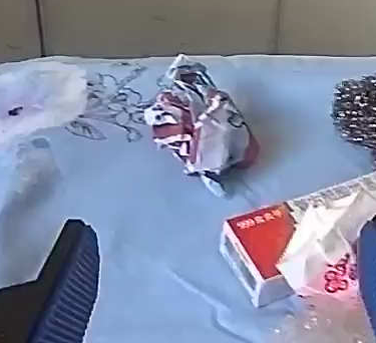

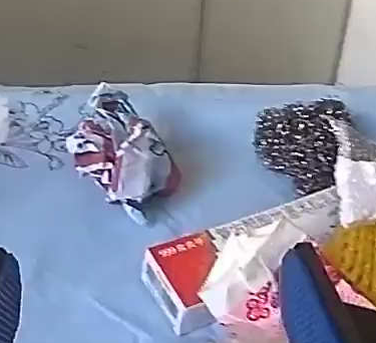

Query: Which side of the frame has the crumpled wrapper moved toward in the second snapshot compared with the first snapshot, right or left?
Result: left
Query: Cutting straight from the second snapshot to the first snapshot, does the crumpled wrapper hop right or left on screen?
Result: right
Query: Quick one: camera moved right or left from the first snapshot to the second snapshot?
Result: right
